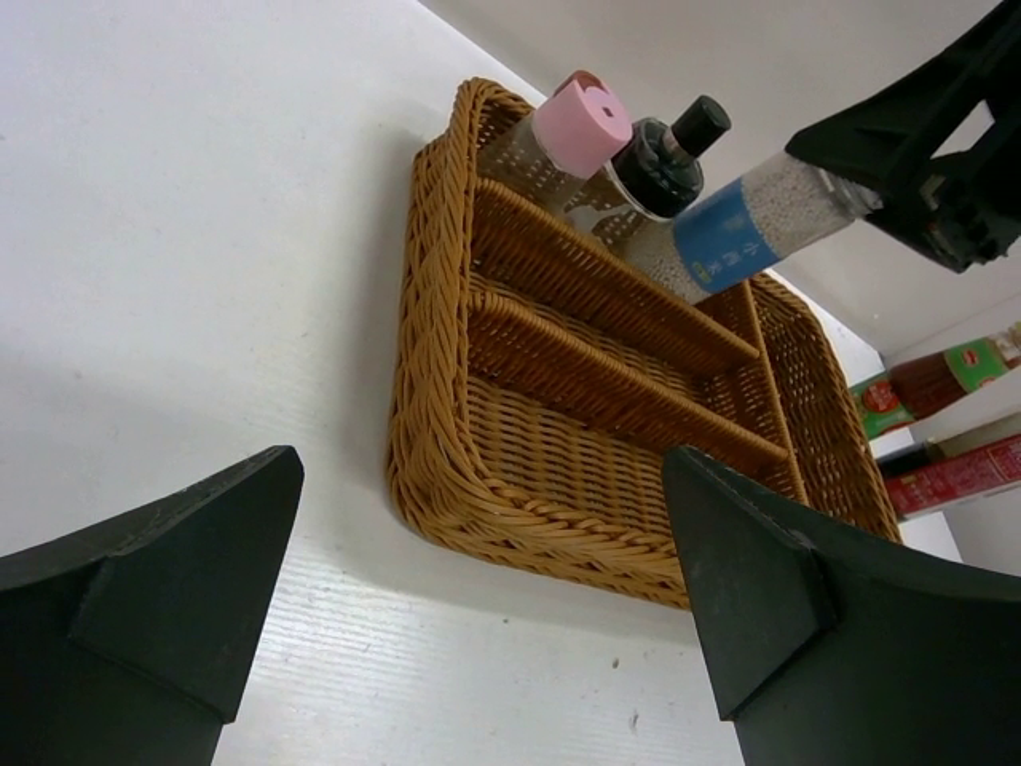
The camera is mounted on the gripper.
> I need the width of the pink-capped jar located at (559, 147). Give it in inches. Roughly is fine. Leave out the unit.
2
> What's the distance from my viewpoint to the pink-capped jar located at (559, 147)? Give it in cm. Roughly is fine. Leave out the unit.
33
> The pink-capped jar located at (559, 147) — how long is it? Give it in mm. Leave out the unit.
74
